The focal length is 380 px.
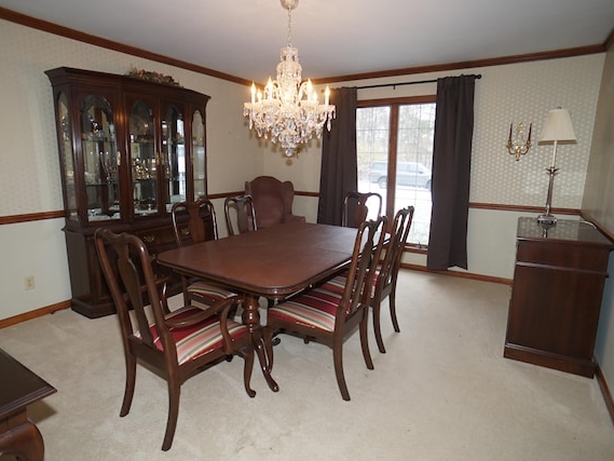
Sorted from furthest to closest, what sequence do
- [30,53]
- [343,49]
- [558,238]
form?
[343,49] → [30,53] → [558,238]

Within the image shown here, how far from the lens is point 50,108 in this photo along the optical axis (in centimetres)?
303

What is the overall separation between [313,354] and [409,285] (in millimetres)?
1831

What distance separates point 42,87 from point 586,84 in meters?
4.81

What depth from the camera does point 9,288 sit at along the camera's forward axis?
292cm

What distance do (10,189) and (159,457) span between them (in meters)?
2.41

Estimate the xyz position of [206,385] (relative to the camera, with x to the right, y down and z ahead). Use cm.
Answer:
(-61, 94, 225)

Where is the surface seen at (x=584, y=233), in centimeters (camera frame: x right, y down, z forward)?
(186, 2, 257)

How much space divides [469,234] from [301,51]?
2710 millimetres

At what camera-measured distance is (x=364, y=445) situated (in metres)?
1.81

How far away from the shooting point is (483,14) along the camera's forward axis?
274 cm

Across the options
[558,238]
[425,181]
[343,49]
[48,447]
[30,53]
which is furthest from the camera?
[425,181]

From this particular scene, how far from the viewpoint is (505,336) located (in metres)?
2.86

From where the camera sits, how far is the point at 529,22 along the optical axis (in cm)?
288

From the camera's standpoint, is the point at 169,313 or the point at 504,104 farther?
the point at 504,104

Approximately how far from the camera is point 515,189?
4.05 meters

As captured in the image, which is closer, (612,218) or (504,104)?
(612,218)

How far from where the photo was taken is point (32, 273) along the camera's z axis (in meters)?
3.05

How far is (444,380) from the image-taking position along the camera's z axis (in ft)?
7.76

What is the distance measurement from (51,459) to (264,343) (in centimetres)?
113

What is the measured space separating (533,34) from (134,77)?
11.1 ft

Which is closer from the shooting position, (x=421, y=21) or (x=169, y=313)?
(x=169, y=313)

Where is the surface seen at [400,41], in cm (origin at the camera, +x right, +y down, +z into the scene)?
(83, -168, 337)
